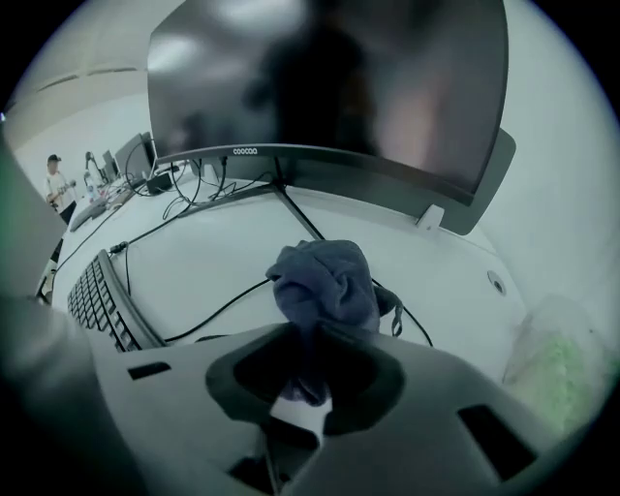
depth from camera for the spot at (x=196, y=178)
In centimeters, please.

41.6cm

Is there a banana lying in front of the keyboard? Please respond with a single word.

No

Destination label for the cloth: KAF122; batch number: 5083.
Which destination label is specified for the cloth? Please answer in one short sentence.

The destination label specified for the cloth is KAF122.

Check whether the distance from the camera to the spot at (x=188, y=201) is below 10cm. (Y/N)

N

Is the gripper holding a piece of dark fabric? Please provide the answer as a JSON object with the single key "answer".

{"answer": "yes"}

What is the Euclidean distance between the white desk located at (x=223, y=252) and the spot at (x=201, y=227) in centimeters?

9.1cm

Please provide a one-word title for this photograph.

Workstation

